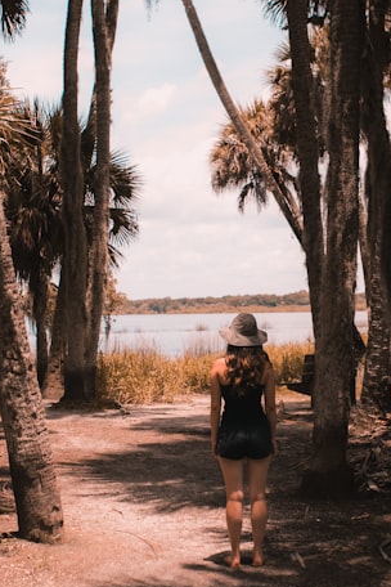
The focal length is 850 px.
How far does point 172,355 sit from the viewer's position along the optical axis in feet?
67.9

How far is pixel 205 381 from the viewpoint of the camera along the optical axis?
64.2 ft

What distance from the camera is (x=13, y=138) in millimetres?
5270

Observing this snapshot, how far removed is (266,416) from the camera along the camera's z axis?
5712 millimetres

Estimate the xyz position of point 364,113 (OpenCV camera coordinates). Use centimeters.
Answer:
(269, -284, 1357)

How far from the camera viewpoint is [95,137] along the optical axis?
19.2m

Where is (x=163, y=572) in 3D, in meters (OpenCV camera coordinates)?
(-0.21, 1.88, 5.67)

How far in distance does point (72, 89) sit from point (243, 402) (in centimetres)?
1146

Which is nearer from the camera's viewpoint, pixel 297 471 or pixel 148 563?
pixel 148 563

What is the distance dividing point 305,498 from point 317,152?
3.70 metres

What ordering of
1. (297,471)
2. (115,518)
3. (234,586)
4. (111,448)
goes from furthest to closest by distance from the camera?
(111,448) → (297,471) → (115,518) → (234,586)

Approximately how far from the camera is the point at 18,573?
5.53 metres

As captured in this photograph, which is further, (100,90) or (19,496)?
(100,90)

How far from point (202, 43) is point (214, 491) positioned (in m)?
11.7

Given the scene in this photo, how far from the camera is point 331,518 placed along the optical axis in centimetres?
711

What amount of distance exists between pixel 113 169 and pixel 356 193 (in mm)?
14692

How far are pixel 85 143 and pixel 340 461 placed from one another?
14.3 metres

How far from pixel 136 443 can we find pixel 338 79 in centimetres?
578

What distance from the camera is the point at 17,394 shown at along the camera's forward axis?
6154mm

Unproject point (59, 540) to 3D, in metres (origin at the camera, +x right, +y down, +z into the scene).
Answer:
(-1.00, 1.82, 6.24)

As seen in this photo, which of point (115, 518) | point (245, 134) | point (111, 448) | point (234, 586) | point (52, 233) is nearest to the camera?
point (234, 586)

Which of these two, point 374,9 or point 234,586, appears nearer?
point 234,586

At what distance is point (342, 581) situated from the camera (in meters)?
5.46
